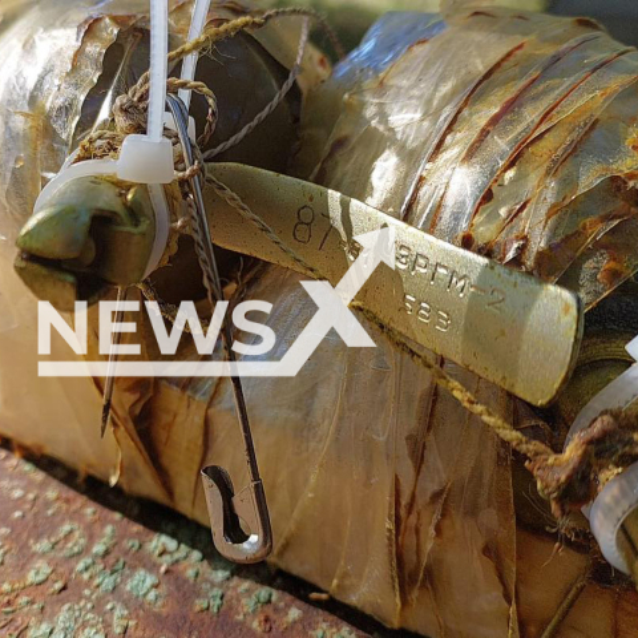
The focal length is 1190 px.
How long would the metal safety pin at (218, 485) be if I held it up to a ruler?
[1] 0.028 meters
[2] 0.054 meters
[3] 0.014 meters
2
